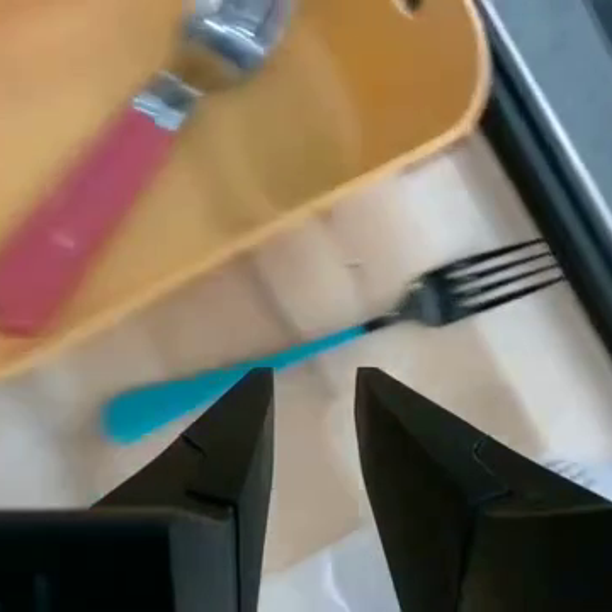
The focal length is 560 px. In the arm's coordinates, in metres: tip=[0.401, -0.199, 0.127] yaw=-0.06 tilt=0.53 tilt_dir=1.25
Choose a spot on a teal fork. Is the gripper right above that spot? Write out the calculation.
Teal fork: pixel (298, 354)
Going straight down, the gripper lands at: (256, 393)
Gap right in the picture ~ 0.017 m
Gap up in the picture ~ 0.016 m
Picture right, in the arm's axes = (cos(yaw), sin(yaw)) = (cos(-0.06), sin(-0.06)) = (0.998, -0.060)
Picture up, in the arm's axes = (-sin(yaw), cos(yaw)) = (0.060, 0.998)
Move = gap right * picture right + gap up * picture up = 0.017 * (0.998, -0.060) + 0.016 * (0.060, 0.998) = (0.018, 0.015) m
Target = tip + move = (0.401, -0.199) + (0.018, 0.015) = (0.419, -0.184) m
Length of the move = sqrt(0.018**2 + 0.015**2) = 0.023 m
Lined up (within 0.02 m)? 0.023 >= 0.02, so no
